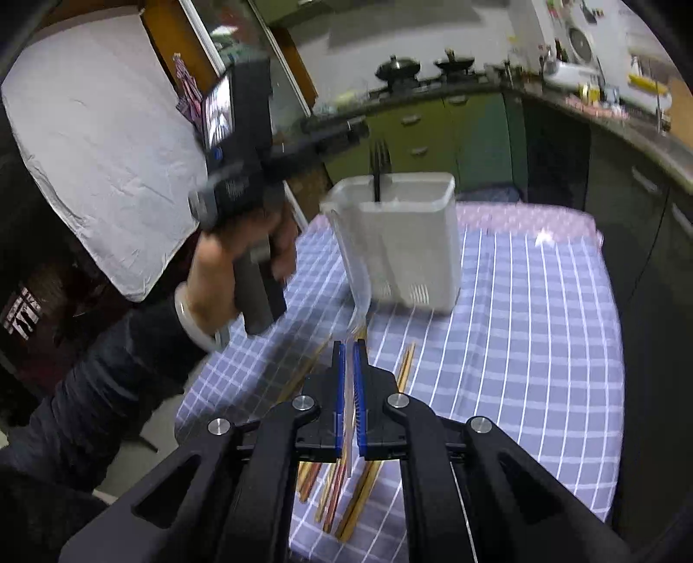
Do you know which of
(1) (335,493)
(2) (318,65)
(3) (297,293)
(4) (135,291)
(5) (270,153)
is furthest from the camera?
(2) (318,65)

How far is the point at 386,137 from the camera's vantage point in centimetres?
147.9

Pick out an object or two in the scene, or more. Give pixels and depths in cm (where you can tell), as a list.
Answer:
- checked tabletop (520, 347): 24.9 cm
- chopsticks (355, 507): 19.6 cm
- clear spoon (357, 299)

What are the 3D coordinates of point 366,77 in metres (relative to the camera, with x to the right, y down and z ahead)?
(0.168, -1.585, 1.570)

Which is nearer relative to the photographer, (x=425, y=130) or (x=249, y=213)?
(x=249, y=213)

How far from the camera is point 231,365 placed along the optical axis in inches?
15.50

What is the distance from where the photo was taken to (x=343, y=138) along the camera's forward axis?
0.17m

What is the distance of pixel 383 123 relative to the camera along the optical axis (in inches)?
55.55

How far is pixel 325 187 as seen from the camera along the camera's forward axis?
1746 millimetres

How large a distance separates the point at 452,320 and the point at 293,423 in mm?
282

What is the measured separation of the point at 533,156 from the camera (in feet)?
3.39

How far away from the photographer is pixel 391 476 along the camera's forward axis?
21.1 cm

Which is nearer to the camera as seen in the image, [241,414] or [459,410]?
[459,410]

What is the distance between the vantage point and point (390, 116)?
54.00 inches

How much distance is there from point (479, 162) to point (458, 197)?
31.7 centimetres

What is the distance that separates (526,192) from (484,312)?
60.92 inches

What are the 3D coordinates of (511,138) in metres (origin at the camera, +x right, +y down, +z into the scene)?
(1.045, -0.916, 1.233)

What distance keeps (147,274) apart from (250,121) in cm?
98.1
